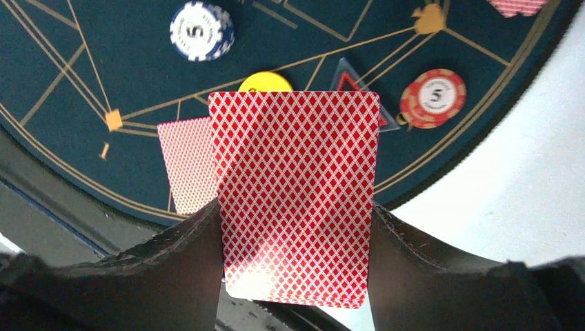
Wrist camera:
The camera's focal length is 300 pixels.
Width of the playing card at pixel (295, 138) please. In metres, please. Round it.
0.06 m
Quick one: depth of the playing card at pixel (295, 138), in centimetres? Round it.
11 cm
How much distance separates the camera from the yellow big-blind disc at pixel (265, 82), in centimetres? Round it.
25 cm
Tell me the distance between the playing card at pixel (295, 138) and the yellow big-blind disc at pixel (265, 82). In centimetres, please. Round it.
15 cm
